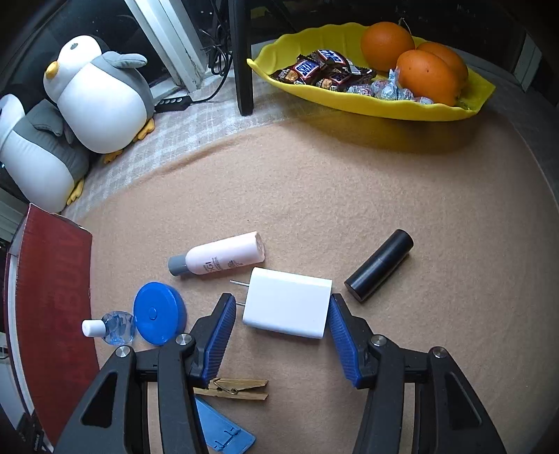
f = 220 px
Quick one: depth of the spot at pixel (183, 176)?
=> It's roughly 18.6 cm from the lens.
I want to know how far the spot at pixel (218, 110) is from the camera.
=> 21.1 cm or so.
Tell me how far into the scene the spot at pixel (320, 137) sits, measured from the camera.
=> Maybe 17.2 cm.
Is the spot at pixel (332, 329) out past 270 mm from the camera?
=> no
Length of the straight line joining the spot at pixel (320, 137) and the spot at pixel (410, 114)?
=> They're about 8.2 cm apart.
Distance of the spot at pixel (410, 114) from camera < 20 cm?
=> yes
